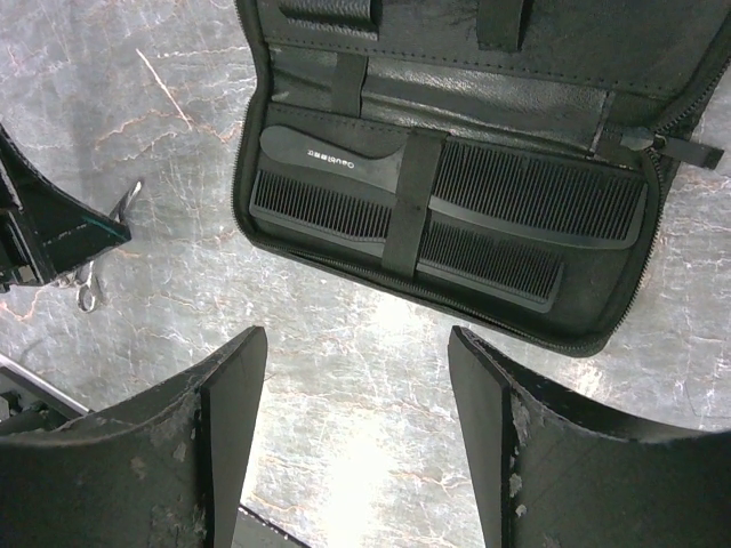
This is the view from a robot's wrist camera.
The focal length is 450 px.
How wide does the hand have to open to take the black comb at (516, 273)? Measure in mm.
26 mm
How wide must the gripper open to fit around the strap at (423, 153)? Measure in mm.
17 mm
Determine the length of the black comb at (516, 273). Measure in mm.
69 mm
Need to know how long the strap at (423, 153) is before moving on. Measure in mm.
76 mm
